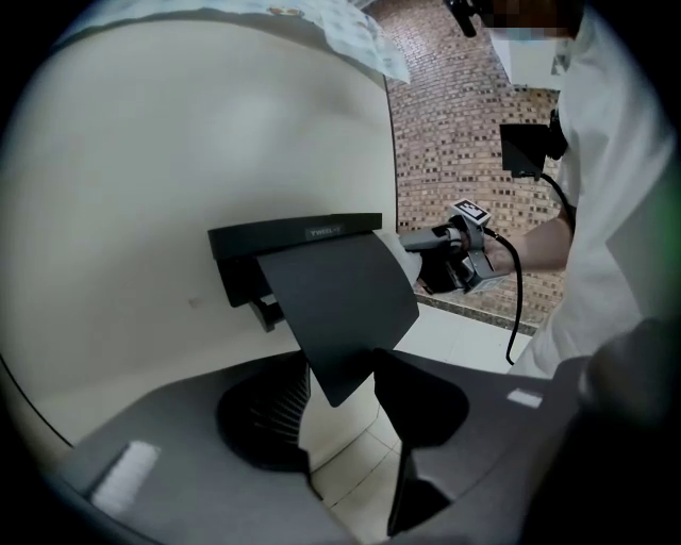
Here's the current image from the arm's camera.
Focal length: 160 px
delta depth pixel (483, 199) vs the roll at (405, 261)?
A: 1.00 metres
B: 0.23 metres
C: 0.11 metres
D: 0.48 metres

A: 1.00 metres

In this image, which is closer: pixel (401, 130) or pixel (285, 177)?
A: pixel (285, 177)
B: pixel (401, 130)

A: pixel (285, 177)

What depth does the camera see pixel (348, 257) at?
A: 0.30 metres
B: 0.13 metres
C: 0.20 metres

B: 0.13 metres

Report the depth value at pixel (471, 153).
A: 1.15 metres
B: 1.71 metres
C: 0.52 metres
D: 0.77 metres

A: 1.15 metres

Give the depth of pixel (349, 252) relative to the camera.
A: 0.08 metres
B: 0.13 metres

B: 0.13 metres

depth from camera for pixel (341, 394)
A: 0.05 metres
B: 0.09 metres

B: 0.09 metres

